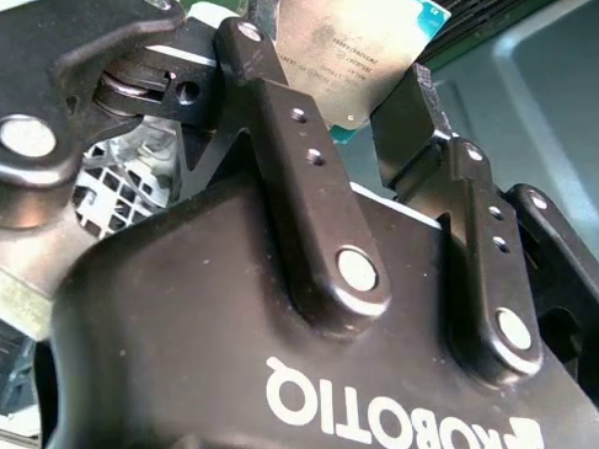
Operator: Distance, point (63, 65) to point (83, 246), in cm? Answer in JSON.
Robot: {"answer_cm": 2.7}
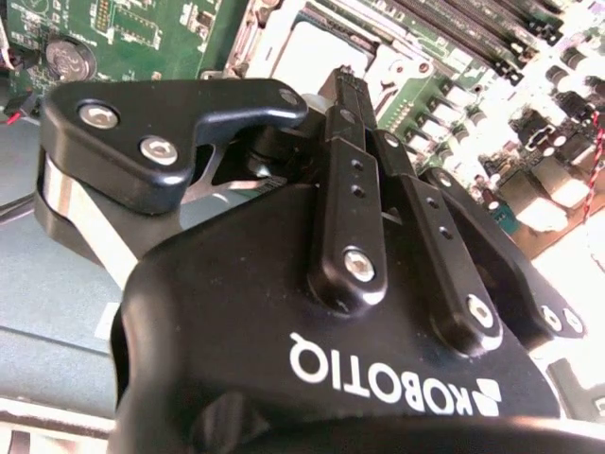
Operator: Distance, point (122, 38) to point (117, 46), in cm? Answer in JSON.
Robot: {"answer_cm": 0.5}
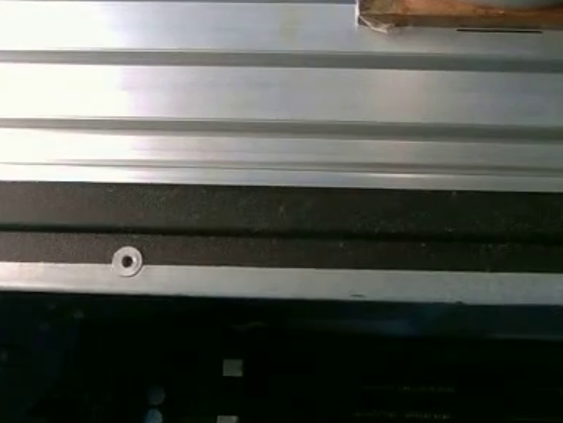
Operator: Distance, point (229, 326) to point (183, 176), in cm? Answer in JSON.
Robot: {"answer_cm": 8.6}
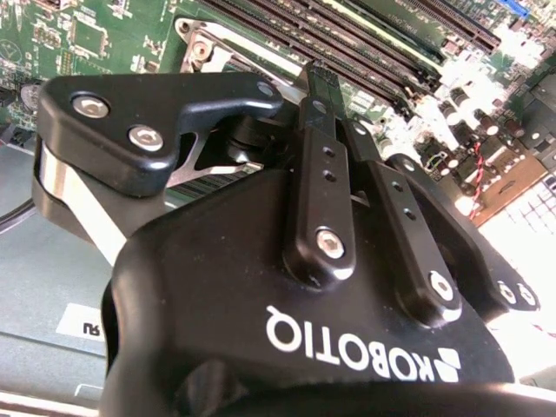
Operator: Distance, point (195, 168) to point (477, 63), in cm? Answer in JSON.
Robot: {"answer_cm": 17.0}
